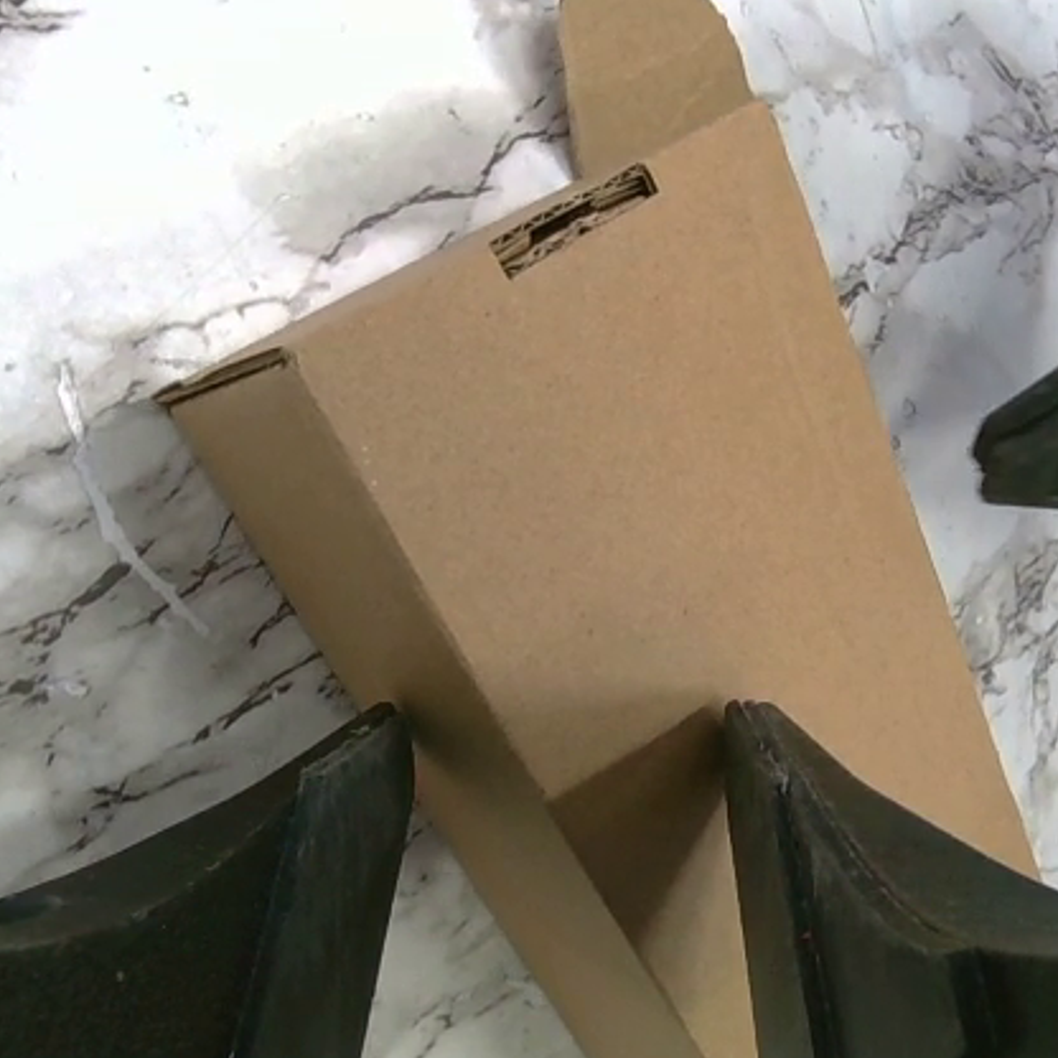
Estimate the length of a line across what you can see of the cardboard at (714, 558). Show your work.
Real size ≈ 9.2 cm
Edge pixels: (420, 748), (889, 446)
Size in the image = √((889 − 420)² + (748 − 446)²) = 558 px
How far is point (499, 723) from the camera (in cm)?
12.5
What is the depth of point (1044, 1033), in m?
0.048
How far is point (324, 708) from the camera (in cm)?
16.4
